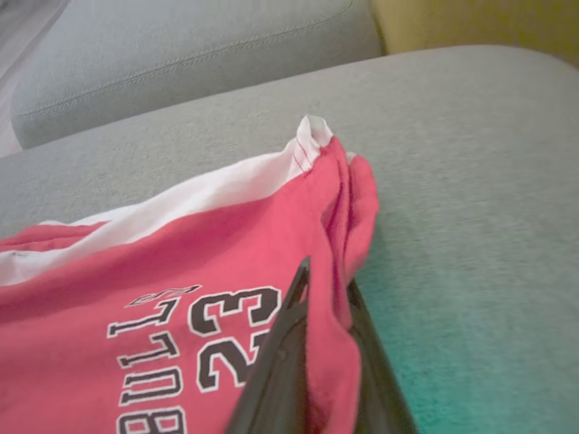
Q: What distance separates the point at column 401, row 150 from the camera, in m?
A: 0.181m
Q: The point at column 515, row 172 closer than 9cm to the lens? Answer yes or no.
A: no
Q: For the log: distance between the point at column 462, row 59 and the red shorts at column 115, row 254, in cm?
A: 27.7cm
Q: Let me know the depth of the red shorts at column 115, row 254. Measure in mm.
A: 140mm
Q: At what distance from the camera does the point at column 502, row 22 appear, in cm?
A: 31.3cm
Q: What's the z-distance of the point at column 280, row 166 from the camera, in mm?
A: 134mm
